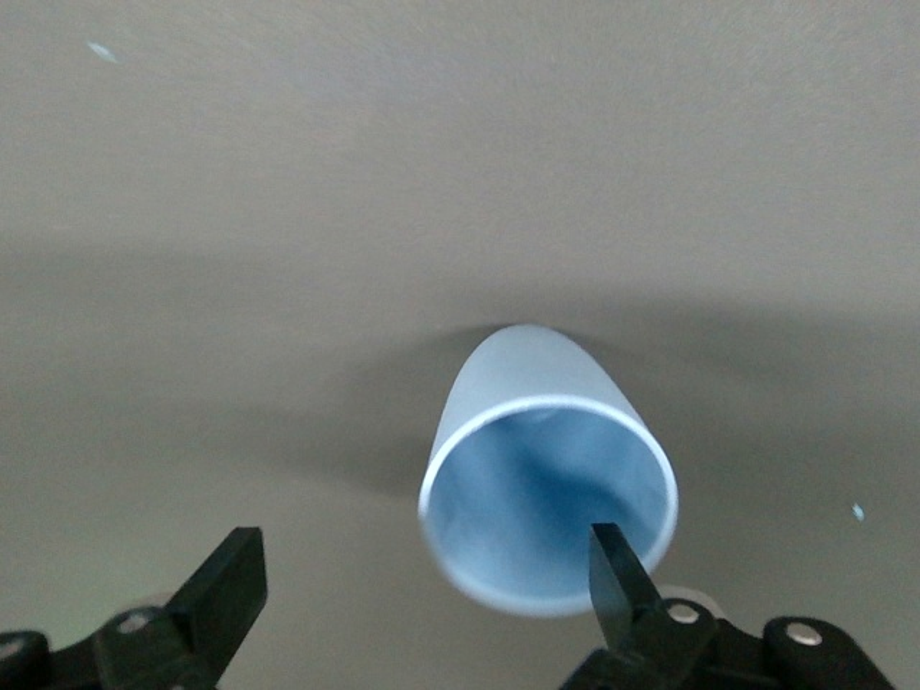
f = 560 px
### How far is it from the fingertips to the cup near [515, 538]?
About 4.4 centimeters.

